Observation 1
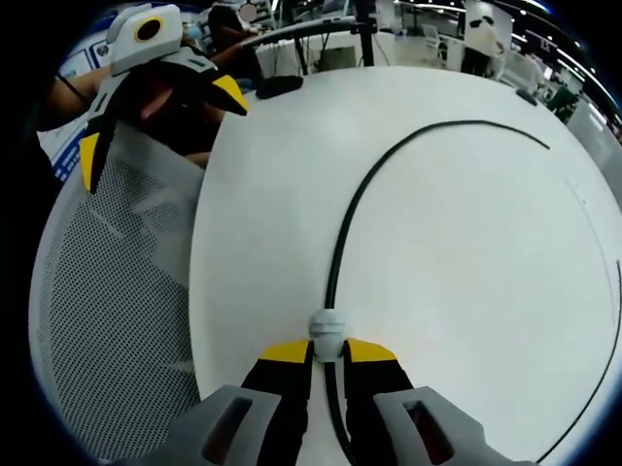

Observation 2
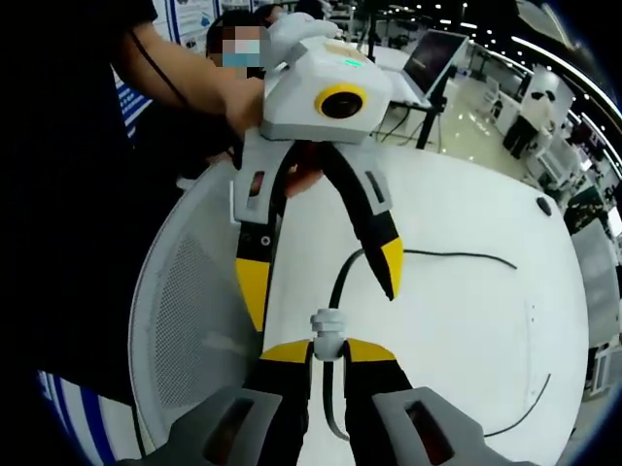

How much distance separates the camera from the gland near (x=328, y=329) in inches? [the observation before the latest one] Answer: Around 4.3 inches.
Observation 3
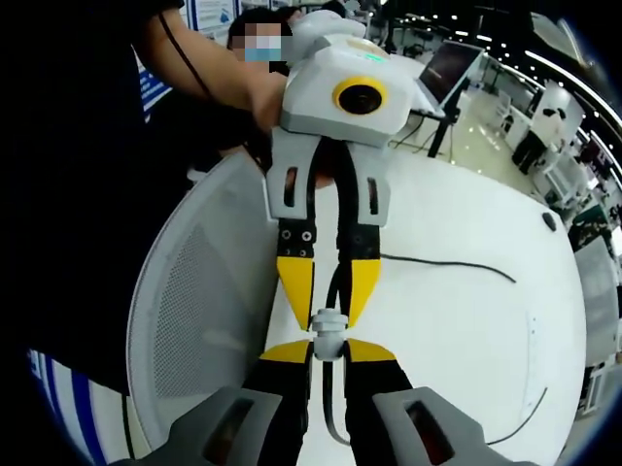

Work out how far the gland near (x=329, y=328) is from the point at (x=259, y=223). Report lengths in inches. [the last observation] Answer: 10.1 inches or so.
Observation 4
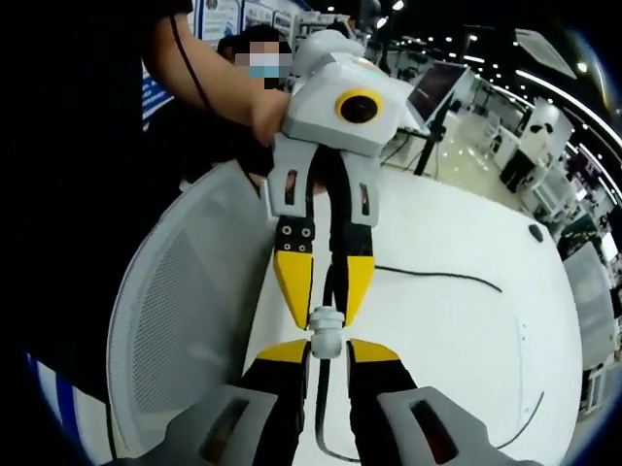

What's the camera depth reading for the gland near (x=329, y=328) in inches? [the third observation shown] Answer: Roughly 4.4 inches.
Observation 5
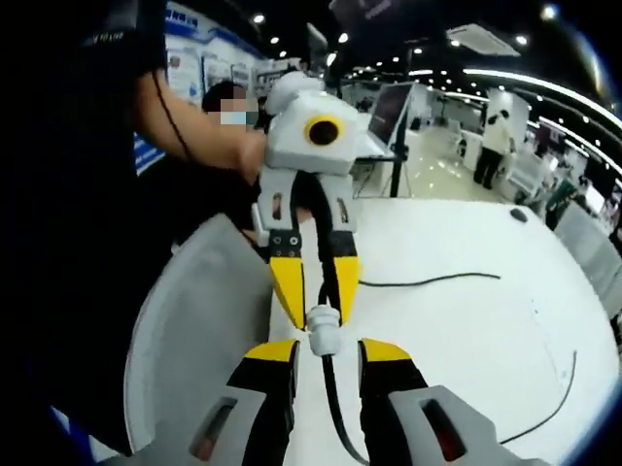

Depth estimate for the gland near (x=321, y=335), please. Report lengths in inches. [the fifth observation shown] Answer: Roughly 4.3 inches from the viewpoint.
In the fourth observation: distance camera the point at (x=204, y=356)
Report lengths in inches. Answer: I'd estimate 9.5 inches.
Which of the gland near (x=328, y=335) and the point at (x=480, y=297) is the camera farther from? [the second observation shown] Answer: The point at (x=480, y=297) is more distant.
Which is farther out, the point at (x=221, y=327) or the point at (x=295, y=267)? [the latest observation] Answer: Probably the point at (x=221, y=327).
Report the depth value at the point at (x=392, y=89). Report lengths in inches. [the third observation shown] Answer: It's 3.1 inches away.
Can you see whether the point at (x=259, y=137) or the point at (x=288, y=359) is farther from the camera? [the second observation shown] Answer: That would be the point at (x=259, y=137).
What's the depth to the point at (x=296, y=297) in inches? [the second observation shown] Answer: It's roughly 12.5 inches from the lens.
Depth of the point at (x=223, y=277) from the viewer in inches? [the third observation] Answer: 10.9 inches from the camera.
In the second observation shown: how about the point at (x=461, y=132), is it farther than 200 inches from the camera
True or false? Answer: false
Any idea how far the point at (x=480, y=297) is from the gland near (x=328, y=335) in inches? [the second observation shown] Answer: Just about 14.7 inches.
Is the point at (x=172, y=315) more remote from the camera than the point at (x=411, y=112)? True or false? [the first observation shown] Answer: false
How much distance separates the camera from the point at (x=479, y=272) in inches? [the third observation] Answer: Estimated at 13.3 inches.
